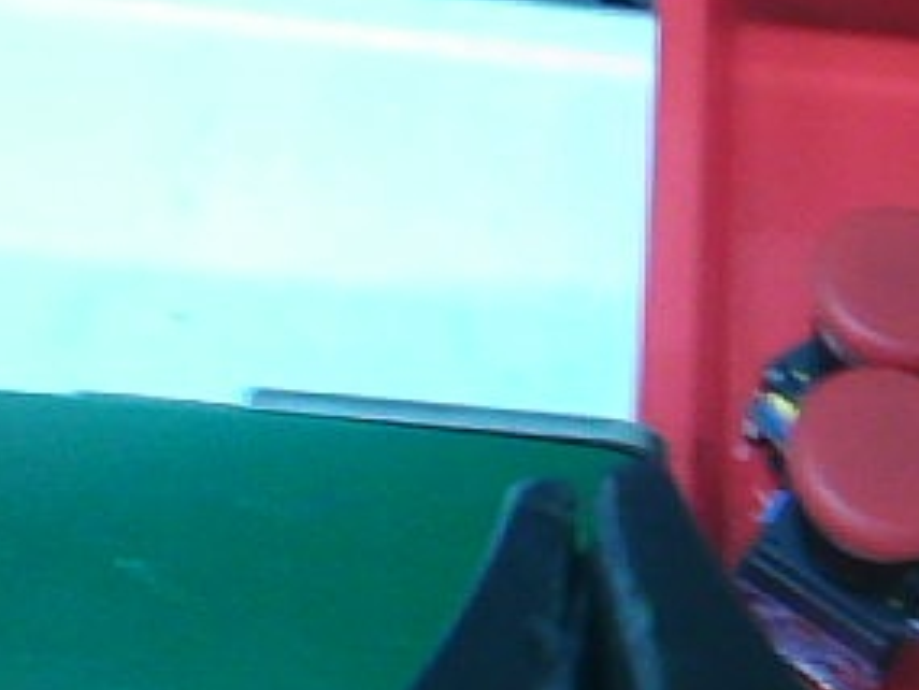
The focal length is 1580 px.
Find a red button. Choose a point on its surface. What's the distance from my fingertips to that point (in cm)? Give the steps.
Where the fingertips would meet: pixel (624, 604), depth ≈ 11.7 cm
Red button: pixel (891, 472), depth ≈ 28.9 cm
Ahead = object depth - fingertip depth = 28.9 - 11.7 = 17.2 cm
Right of the fingertips ≈ 5.3 cm
Down from the fingertips ≈ 2.3 cm
Total distance = sqrt(ahead^2 + right^2 + down^2) = sqrt(17.2^2 + 5.3^2 + 2.3^2) = 18.1 cm
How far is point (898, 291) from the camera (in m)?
0.314
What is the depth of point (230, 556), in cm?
28.0
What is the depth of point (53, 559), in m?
0.276
